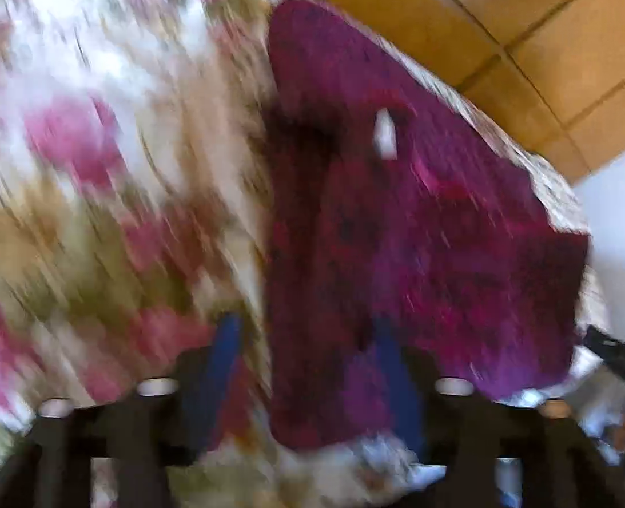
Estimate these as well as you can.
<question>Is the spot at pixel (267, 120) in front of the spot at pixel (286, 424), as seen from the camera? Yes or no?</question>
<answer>no</answer>
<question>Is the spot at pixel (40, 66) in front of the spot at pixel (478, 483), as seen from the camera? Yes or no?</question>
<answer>no</answer>
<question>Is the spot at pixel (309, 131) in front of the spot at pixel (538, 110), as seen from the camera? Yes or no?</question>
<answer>yes</answer>
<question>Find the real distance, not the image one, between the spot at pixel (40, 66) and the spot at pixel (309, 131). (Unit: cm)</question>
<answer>approximately 19.7 centimeters</answer>
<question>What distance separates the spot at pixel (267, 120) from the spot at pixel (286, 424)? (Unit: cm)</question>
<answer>approximately 20.2 centimeters</answer>
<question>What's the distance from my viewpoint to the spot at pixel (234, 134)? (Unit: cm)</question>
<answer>approximately 22.1 centimeters</answer>
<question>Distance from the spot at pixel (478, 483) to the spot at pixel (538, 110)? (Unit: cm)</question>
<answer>approximately 100.2 centimeters</answer>
